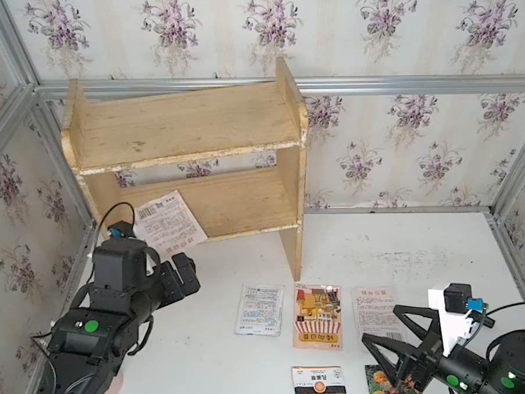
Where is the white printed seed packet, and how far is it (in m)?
(261, 306), 1.022 m
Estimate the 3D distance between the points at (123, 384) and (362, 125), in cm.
83.0
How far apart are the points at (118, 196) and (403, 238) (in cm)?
73.8
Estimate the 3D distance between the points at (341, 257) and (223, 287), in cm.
31.8
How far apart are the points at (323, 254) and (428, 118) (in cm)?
43.0
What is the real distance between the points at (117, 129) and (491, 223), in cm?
103.3
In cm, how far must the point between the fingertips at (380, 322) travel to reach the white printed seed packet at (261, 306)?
43.3
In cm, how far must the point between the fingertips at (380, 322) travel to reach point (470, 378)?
14.3
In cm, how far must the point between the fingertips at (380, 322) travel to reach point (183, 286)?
30.8
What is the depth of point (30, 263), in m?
0.976
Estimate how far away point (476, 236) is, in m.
1.187
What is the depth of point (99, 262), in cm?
52.9
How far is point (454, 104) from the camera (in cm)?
103.8
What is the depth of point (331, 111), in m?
1.051
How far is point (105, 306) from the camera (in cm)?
54.1
